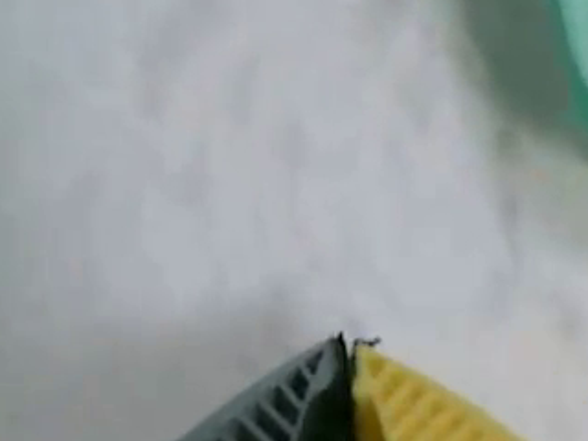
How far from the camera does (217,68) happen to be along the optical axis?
18.2cm

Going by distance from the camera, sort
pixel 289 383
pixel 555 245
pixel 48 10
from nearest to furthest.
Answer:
pixel 289 383 < pixel 555 245 < pixel 48 10

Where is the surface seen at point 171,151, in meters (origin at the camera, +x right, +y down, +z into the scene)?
(-0.026, -0.015, 0.181)

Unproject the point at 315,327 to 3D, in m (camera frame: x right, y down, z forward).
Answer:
(0.004, 0.022, 0.168)

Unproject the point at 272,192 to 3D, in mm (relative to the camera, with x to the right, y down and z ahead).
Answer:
(-4, -6, 172)

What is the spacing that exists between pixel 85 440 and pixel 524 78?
114 millimetres

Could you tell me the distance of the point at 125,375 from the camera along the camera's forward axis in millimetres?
174

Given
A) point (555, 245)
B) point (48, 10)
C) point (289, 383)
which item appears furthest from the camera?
point (48, 10)

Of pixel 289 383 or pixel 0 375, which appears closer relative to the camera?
pixel 289 383

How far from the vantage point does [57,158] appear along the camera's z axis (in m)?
0.183

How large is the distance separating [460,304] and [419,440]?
5.7 centimetres

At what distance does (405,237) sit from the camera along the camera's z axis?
0.167m

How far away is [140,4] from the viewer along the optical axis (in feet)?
0.610

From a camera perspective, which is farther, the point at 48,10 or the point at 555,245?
the point at 48,10

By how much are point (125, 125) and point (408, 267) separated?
0.067 meters

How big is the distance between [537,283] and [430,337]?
0.078 feet

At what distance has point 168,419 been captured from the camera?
17.1 cm

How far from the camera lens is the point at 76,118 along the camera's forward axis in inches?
7.22

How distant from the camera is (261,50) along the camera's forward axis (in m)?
0.181

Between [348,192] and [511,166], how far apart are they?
0.112 ft

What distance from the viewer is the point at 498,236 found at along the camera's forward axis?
16.3 centimetres

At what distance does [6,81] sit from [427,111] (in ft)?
0.295
